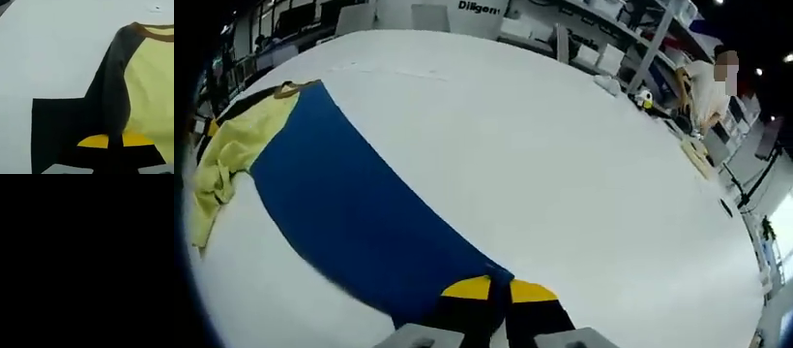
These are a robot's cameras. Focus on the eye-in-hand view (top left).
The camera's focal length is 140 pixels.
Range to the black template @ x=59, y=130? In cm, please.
approximately 14.1 cm

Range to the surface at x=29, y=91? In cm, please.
approximately 17.5 cm

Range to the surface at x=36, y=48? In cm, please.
approximately 22.4 cm

